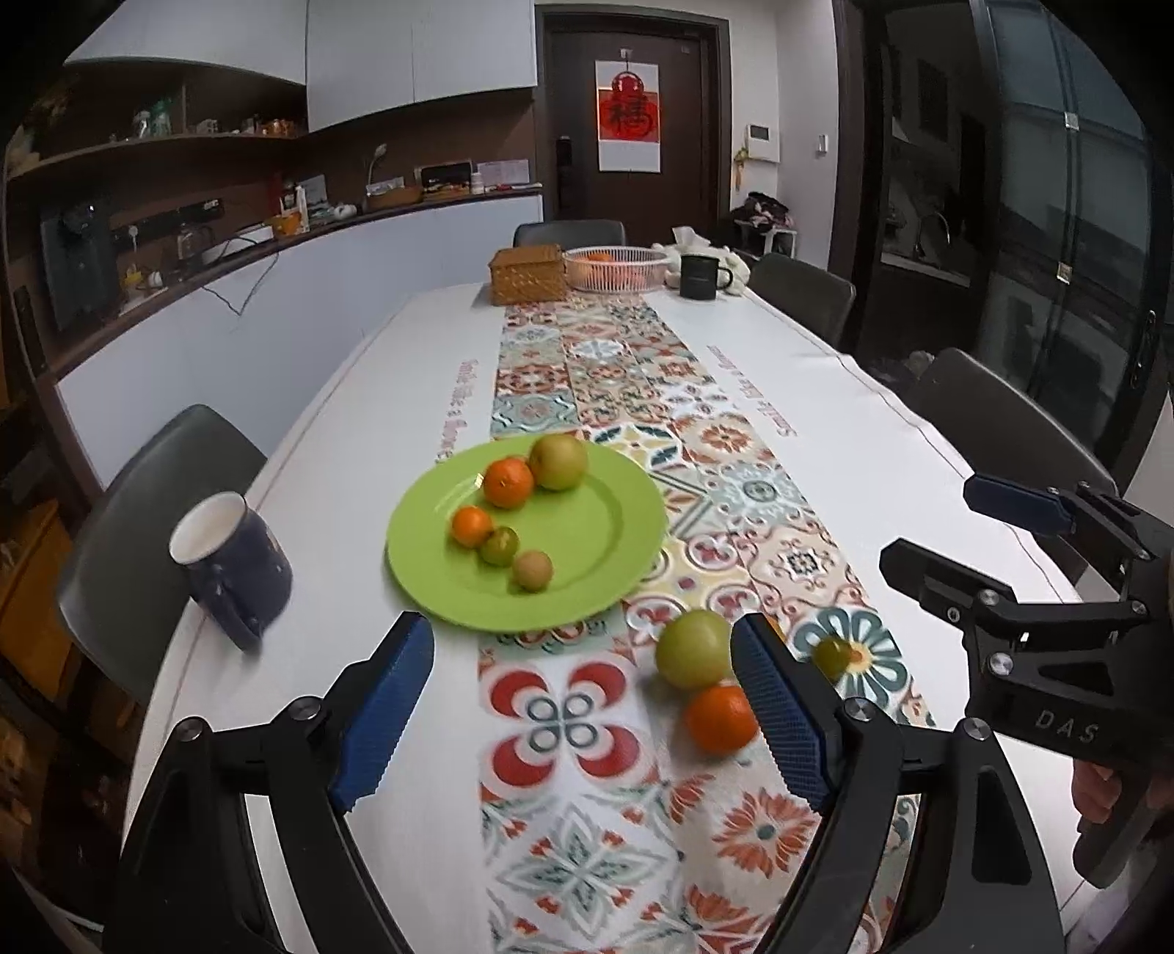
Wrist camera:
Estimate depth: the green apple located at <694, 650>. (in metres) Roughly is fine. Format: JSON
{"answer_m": 0.23}
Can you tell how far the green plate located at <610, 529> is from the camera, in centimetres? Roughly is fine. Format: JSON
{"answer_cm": 35}
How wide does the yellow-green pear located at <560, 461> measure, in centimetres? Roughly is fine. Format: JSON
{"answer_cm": 5}
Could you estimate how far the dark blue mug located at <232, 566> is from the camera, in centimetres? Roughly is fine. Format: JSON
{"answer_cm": 24}
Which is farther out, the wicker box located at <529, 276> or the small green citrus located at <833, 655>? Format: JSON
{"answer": "wicker box"}
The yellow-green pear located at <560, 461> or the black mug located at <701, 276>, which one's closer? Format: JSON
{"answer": "yellow-green pear"}
